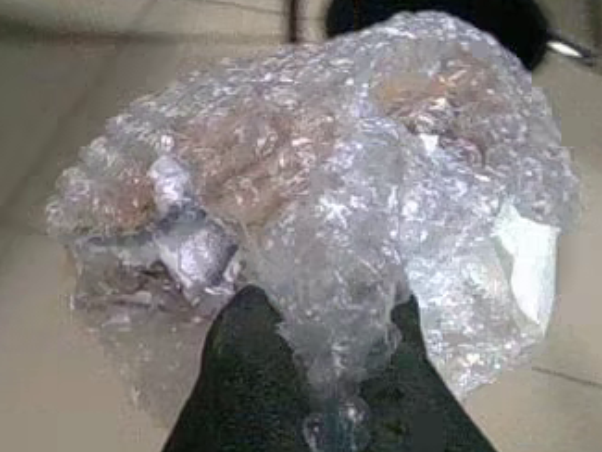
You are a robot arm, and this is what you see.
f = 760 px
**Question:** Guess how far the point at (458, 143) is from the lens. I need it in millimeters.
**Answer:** 125

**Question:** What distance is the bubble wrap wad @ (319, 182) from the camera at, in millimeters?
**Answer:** 101

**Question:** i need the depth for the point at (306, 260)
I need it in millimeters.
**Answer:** 89

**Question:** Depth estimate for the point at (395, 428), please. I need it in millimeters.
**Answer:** 66

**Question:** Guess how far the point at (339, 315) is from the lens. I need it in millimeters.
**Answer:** 80

